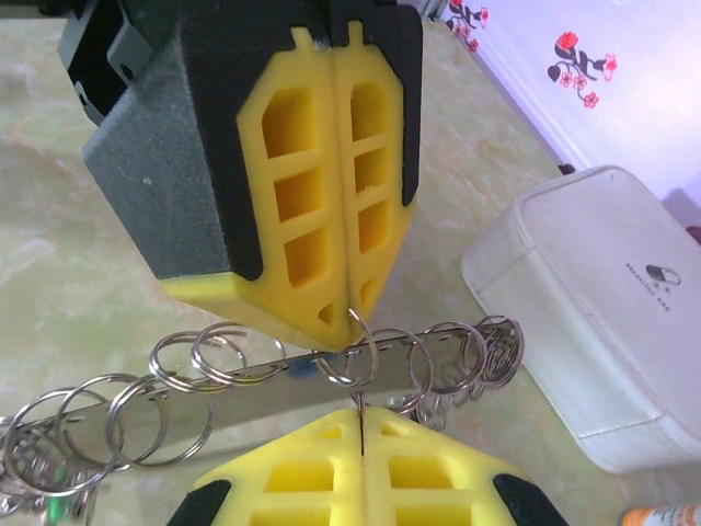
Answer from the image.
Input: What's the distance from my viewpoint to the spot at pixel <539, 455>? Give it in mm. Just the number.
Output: 359
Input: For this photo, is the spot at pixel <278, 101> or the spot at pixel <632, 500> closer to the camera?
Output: spot at pixel <278, 101>
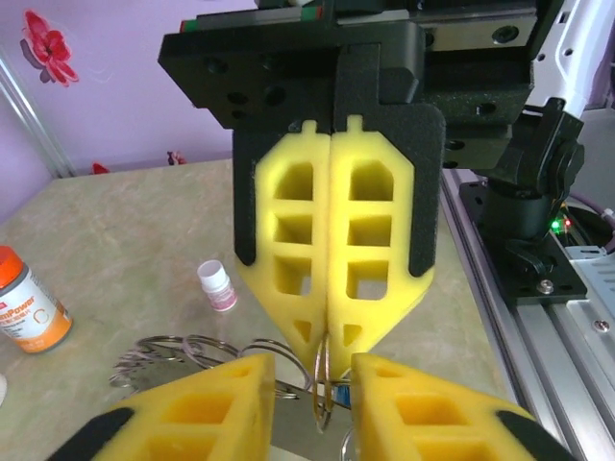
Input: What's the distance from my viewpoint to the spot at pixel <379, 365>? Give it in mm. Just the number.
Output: 82
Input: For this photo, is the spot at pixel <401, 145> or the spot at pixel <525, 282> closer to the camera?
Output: spot at pixel <401, 145>
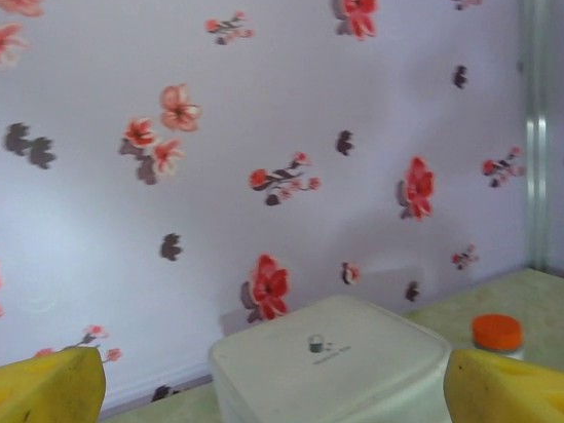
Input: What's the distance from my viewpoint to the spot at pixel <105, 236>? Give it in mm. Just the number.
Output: 571
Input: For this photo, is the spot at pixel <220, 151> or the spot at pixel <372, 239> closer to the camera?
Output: spot at pixel <220, 151>
